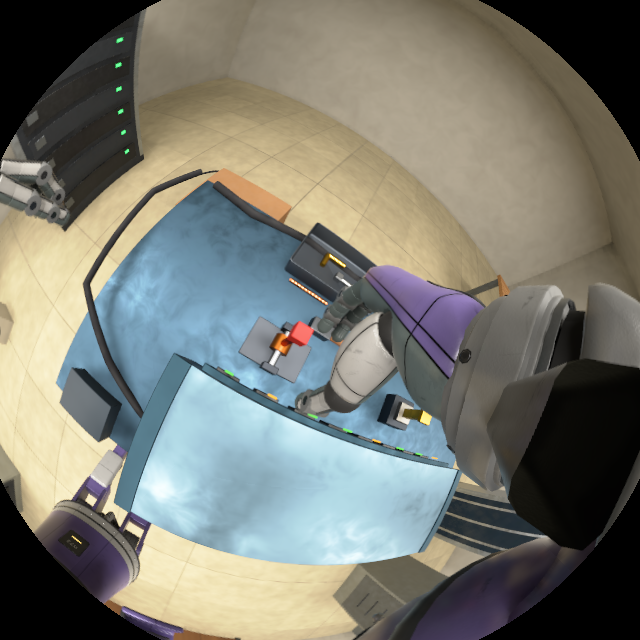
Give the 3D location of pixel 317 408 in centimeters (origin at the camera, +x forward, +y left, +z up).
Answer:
(12.7, 0.2, -5.6)

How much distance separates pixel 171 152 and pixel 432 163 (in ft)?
12.765

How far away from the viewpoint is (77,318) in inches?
31.29

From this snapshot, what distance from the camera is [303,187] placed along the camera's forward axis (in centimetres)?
185.6

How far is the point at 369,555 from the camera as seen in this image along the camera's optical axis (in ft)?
0.838

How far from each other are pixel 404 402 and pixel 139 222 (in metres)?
2.000

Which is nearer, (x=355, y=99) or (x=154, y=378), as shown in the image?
(x=154, y=378)

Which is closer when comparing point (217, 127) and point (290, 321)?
point (290, 321)

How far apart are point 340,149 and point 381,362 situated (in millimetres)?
3340

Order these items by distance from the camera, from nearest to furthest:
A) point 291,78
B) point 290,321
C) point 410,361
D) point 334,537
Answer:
point 410,361
point 334,537
point 290,321
point 291,78

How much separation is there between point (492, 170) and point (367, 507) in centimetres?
447.9

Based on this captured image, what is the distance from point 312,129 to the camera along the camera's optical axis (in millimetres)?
2285

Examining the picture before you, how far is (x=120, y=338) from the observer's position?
1.131 ft

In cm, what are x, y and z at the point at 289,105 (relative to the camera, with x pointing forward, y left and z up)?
(232.4, 51.6, 363.2)

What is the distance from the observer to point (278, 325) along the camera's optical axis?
52.1cm

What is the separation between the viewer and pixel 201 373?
0.251 m

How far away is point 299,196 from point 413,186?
2.395m

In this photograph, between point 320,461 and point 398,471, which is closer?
point 320,461

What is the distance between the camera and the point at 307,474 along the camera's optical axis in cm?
27.1

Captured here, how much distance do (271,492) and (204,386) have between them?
0.610 ft

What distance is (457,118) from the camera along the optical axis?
1.780 m

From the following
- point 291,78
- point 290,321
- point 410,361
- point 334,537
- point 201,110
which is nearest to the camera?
point 410,361

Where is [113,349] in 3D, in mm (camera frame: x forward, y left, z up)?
(331, 476, -68)
